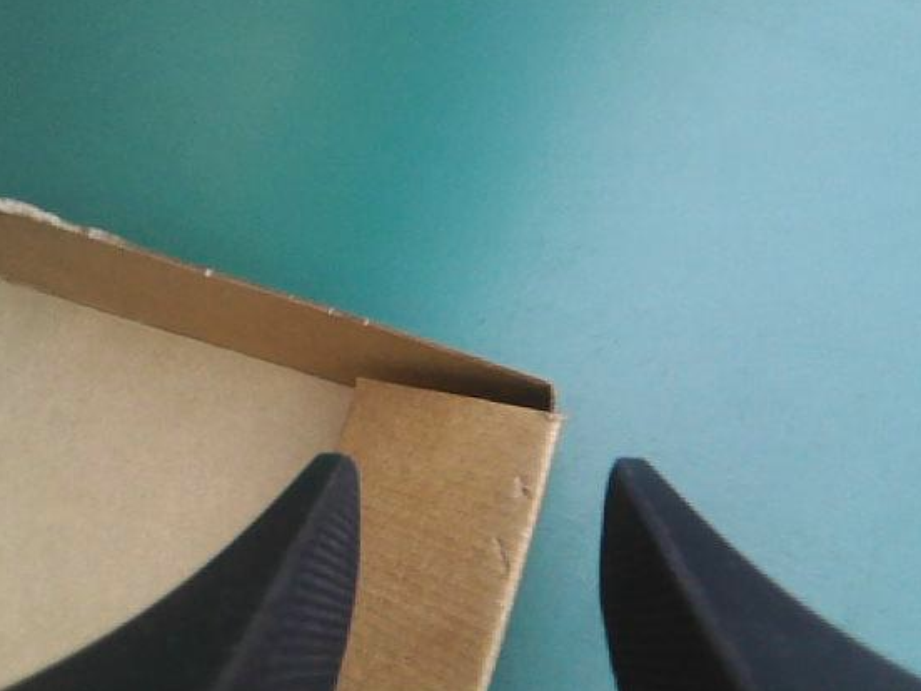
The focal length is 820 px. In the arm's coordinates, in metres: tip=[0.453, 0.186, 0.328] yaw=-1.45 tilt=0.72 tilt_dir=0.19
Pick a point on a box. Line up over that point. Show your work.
Box: at (105, 469)
Spot straight below the gripper: (499, 559)
Gap right in the image ≈ -0.172 m
Gap up in the image ≈ 0.040 m
Image right, in the arm's axes = (cos(yaw), sin(yaw)) = (cos(-1.45), sin(-1.45)) = (0.121, -0.993)
Image up, in the arm's axes = (-sin(yaw), cos(yaw)) = (0.993, 0.121)
Move = gap right × image right + gap up × image up = -0.172 × (0.121, -0.993) + 0.040 × (0.993, 0.121) = (0.019, 0.176) m
Target = tip + move = (0.453, 0.186) + (0.019, 0.176) = (0.472, 0.362) m
Length of the move = √(0.019² + 0.176²) = 0.177 m
Lined up before the move (within 0.02 m)? 0.177 ≥ 0.02, so no
